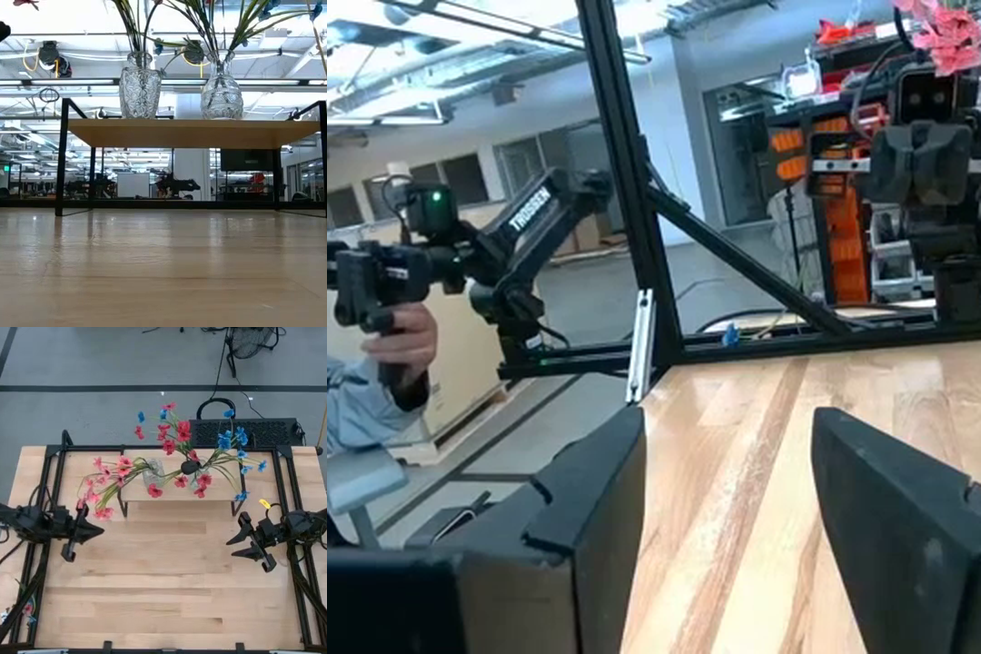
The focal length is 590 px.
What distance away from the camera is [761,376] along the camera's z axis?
0.67 m

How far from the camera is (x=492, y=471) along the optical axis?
8.307 feet

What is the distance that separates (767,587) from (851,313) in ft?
1.64

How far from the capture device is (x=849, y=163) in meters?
0.50

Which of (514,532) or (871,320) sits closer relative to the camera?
(514,532)

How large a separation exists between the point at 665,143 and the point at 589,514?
482.2 centimetres

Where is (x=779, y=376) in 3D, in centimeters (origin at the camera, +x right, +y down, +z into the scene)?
(14.3, 5.7, 65.7)

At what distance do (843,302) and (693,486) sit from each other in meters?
2.33

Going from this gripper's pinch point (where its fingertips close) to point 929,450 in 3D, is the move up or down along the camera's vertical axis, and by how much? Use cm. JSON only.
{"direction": "down", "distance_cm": 7.8}

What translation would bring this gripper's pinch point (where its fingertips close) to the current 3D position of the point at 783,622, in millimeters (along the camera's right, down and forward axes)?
(58, 144, 209)

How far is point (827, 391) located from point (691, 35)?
4524mm

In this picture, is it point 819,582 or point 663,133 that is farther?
point 663,133

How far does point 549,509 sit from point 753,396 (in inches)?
22.39

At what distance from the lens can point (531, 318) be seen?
0.87m

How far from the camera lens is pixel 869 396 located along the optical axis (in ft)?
1.83

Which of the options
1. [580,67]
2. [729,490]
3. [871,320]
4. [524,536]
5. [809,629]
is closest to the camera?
[524,536]

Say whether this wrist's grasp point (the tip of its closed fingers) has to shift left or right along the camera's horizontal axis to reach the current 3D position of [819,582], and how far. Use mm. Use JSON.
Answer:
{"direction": "right", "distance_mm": 85}

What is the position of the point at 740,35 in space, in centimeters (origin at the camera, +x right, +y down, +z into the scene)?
(66.7, -224.9, 446.7)

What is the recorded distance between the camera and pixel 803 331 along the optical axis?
0.73 m

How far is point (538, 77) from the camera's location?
4629 millimetres

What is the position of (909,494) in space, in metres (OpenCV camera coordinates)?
(0.030, 0.020, 0.068)

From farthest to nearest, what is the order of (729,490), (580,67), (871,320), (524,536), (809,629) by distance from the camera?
(580,67) → (871,320) → (729,490) → (809,629) → (524,536)

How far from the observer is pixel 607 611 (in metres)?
0.07

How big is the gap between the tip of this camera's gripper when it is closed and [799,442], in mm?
420

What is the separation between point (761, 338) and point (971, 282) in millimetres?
248

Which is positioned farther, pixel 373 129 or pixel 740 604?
pixel 373 129

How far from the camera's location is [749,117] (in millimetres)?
4597
